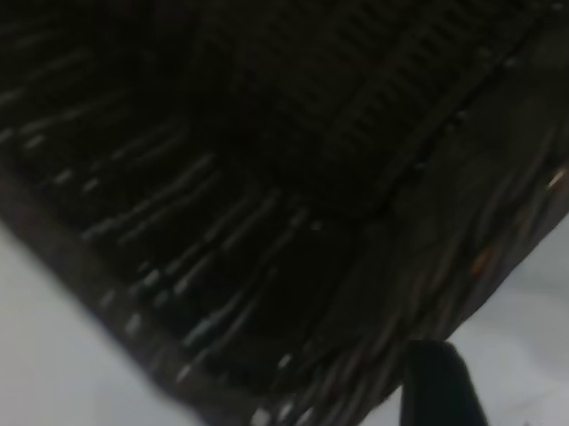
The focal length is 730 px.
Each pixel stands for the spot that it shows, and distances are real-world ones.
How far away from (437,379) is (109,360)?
22.3 cm

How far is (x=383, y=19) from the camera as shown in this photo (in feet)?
0.851

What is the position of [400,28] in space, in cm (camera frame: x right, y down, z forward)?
(4.0, -6.4, 25.8)

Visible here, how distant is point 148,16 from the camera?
290mm

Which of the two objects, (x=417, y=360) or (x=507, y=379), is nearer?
(x=417, y=360)

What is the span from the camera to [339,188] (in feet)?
0.884

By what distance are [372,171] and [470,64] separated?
49 mm

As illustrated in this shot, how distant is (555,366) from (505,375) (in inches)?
0.64

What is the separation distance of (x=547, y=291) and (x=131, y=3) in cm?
18.9

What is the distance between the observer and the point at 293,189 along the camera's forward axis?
0.275 m

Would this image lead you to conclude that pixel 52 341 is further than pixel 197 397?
Yes

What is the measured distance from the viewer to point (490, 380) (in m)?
0.256

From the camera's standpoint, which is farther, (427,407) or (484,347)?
(484,347)

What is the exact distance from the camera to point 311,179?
0.895 ft

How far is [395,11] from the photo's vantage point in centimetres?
25.8

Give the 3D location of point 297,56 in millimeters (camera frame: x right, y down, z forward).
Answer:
(5, -58, 271)

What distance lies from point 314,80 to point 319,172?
34 millimetres

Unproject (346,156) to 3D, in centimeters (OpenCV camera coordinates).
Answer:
(2.3, -2.0, 26.8)

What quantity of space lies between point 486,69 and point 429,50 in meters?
0.020

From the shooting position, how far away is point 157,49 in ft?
0.951

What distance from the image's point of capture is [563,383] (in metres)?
0.248

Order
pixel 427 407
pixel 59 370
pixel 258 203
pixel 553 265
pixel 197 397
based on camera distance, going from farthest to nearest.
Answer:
pixel 59 370 > pixel 258 203 > pixel 553 265 > pixel 197 397 > pixel 427 407

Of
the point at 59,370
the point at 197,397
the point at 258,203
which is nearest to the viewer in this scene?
the point at 197,397
